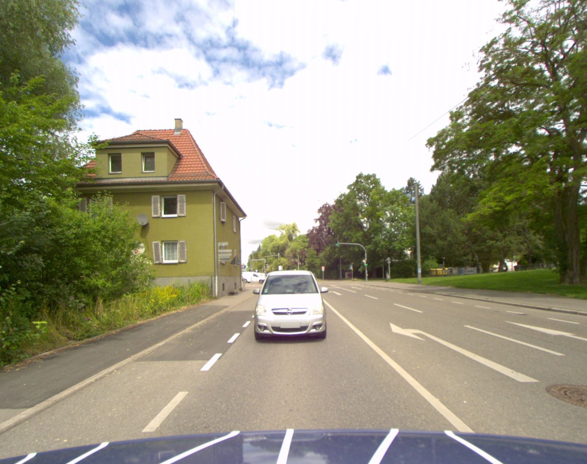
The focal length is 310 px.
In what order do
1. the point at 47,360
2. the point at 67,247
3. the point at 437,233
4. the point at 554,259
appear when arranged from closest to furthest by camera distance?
the point at 47,360
the point at 67,247
the point at 554,259
the point at 437,233

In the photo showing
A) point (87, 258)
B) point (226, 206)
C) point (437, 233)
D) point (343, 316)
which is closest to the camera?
point (87, 258)

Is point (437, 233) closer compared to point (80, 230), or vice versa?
point (80, 230)

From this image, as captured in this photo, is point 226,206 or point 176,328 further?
point 226,206

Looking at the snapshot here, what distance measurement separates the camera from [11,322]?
535 cm

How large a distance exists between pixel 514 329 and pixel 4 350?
1145cm

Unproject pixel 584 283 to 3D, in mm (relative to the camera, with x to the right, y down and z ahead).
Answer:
(17345, 3114, 18340)

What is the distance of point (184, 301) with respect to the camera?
45.0 feet

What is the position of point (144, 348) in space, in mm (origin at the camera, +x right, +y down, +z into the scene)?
(-3418, 2669, 6747)

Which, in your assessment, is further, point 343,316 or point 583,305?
point 583,305

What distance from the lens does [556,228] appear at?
1828cm

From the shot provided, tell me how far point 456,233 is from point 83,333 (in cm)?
4422

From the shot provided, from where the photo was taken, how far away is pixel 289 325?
6848 millimetres

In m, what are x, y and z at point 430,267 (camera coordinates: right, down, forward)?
(26.83, 7.08, 60.70)

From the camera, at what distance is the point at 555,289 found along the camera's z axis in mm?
16402

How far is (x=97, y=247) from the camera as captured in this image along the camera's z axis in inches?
364

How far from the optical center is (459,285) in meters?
25.5

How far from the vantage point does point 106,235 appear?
975 centimetres

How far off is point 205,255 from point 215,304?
3.70 meters

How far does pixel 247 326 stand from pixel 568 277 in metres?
18.7

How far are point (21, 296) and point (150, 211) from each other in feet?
40.9

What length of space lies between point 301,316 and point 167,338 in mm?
3730

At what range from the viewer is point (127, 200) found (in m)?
18.8
